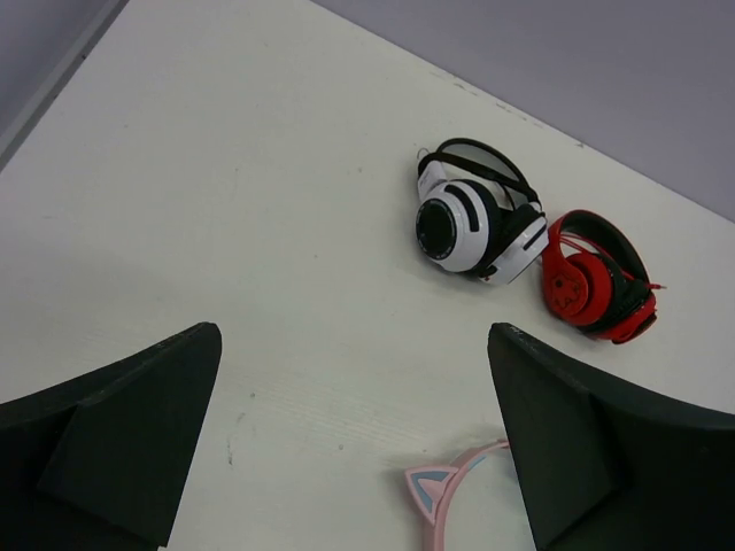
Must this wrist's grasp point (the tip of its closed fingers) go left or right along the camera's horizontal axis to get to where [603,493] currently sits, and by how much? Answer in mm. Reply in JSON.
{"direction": "right", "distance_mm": 46}

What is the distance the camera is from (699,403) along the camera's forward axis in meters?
0.601

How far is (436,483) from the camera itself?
15.51 inches

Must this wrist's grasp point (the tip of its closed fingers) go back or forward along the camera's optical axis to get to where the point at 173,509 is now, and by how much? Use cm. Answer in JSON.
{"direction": "back", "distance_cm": 3.3}

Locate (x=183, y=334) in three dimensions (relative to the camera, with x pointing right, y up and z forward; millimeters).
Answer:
(-54, -15, 129)

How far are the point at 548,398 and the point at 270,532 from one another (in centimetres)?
34.0

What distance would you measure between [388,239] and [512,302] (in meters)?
0.172

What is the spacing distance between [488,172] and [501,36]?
22.6 cm

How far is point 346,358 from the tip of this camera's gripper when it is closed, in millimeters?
296

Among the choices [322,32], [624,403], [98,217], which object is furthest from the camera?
[322,32]

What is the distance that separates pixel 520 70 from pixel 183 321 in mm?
566

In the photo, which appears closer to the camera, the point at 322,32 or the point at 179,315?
the point at 179,315

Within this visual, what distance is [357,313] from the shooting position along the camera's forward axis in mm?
461

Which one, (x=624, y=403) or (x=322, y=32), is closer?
(x=624, y=403)

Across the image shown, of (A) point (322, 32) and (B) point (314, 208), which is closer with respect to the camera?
(B) point (314, 208)

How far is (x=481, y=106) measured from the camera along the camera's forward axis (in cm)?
65.4

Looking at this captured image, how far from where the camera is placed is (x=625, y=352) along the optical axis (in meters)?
0.582

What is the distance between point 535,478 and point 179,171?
43.5 cm

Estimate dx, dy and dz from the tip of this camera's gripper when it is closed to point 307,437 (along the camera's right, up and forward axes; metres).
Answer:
(-0.051, -0.123, 0.250)

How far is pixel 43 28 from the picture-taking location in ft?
1.410

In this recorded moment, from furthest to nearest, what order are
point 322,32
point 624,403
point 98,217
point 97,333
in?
1. point 322,32
2. point 98,217
3. point 97,333
4. point 624,403

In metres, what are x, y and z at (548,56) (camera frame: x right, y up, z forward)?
(0.246, 0.310, 0.614)

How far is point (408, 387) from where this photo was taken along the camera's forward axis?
0.453 meters

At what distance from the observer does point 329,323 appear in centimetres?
44.6

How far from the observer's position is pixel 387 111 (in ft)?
1.895

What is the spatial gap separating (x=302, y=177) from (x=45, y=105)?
25.0cm

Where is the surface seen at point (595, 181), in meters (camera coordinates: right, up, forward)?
(0.349, 0.154, 0.691)
